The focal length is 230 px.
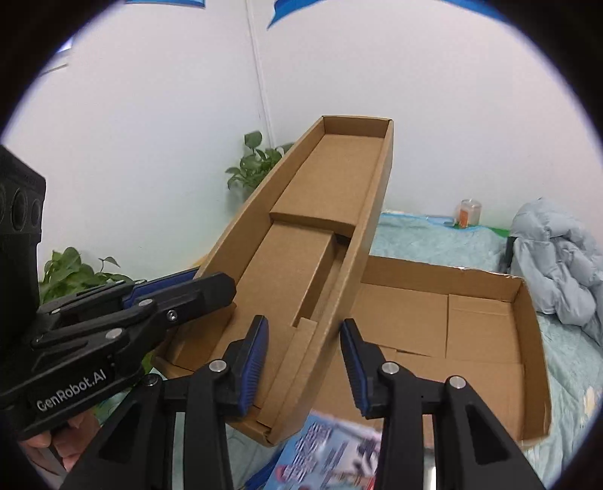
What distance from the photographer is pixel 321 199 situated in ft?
0.538

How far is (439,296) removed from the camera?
43.4 cm

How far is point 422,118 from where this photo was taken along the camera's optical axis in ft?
2.176

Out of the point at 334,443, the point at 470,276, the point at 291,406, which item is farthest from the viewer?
the point at 470,276

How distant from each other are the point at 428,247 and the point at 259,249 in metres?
0.631

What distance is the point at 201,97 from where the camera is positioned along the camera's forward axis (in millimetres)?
651

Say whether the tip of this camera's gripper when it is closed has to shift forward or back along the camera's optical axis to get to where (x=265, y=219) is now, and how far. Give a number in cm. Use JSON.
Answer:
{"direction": "forward", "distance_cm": 3.7}

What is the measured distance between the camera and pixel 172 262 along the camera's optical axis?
746 mm

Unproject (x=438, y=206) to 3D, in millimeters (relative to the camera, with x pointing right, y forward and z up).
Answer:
(548, 806, 215)

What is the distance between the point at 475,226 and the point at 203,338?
2.972 ft

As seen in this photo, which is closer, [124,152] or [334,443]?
[334,443]

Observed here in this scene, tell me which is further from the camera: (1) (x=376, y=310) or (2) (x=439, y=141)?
(2) (x=439, y=141)

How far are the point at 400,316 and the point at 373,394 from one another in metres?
0.400

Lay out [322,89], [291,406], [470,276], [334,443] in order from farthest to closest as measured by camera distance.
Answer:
[322,89] → [470,276] → [334,443] → [291,406]

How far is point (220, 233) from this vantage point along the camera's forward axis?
91.6 centimetres

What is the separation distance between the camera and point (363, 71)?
2.170 ft

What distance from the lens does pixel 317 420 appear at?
19.0 centimetres

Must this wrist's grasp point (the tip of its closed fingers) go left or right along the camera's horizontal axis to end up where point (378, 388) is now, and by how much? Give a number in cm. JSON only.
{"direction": "right", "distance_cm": 2.4}

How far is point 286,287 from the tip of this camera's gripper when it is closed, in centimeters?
2.4

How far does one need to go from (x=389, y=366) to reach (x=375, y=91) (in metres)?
0.959

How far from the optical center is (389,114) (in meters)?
0.717

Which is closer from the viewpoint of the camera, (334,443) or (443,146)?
(334,443)

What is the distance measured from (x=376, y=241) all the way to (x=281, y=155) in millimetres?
499

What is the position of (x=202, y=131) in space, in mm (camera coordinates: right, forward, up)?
(-376, 714, 481)

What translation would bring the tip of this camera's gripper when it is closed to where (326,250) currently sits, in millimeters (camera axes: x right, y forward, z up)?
(14, 17, 42)

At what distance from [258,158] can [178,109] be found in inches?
15.08

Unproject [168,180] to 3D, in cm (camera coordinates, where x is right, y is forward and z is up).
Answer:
(-46.0, 66.0, 27.1)
